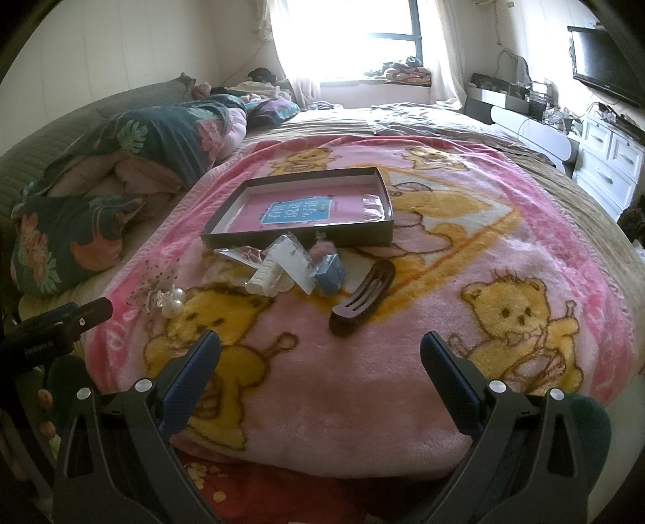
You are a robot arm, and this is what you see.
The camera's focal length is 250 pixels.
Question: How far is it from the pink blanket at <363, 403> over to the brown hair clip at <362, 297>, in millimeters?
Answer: 115 millimeters.

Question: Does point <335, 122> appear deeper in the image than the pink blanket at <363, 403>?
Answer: Yep.

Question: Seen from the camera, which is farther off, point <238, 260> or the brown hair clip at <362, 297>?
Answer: Point <238, 260>.

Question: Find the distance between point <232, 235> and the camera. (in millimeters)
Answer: 356 millimeters.

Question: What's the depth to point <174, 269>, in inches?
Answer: 14.7 inches.

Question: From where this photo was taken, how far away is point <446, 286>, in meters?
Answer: 0.273 meters.

